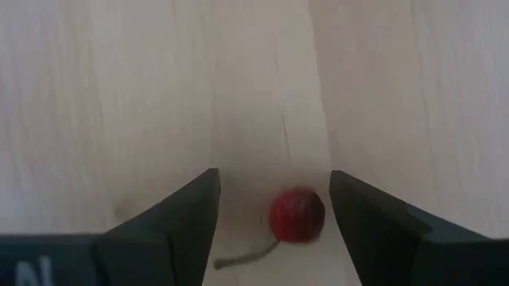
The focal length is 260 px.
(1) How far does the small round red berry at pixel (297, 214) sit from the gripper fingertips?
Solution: Approximately 0.015 m
